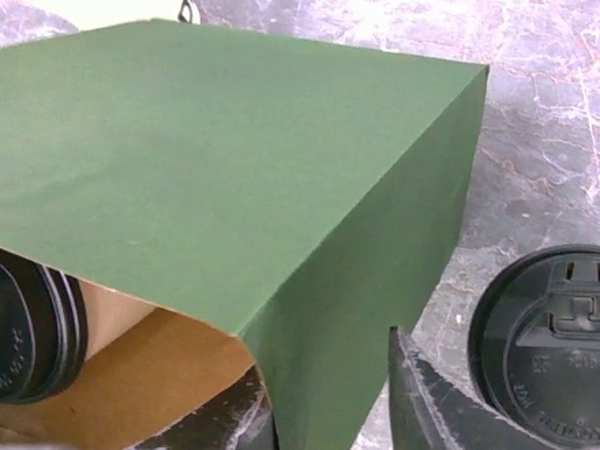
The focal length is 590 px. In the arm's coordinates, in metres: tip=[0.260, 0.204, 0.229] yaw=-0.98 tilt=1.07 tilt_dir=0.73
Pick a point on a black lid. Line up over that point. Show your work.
Black lid: pixel (584, 337)
Going straight down, the gripper lands at: (348, 345)
Gap right in the picture ≈ 0.071 m
Gap up in the picture ≈ 0.007 m
Picture right, in the arm's axes = (cos(yaw), sin(yaw)) = (cos(-0.98), sin(-0.98)) = (0.557, -0.830)
Picture up, in the arm's axes = (-sin(yaw), cos(yaw)) = (0.830, 0.557)
Move = gap right × picture right + gap up × picture up = 0.071 × (0.557, -0.830) + 0.007 × (0.830, 0.557) = (0.045, -0.055) m
Target = tip + move = (0.260, 0.204) + (0.045, -0.055) = (0.305, 0.149) m
Length of the move = √(0.045² + (-0.055)²) = 0.071 m
Lined up to begin with (within 0.02 m)? 0.071 ≥ 0.02, so no
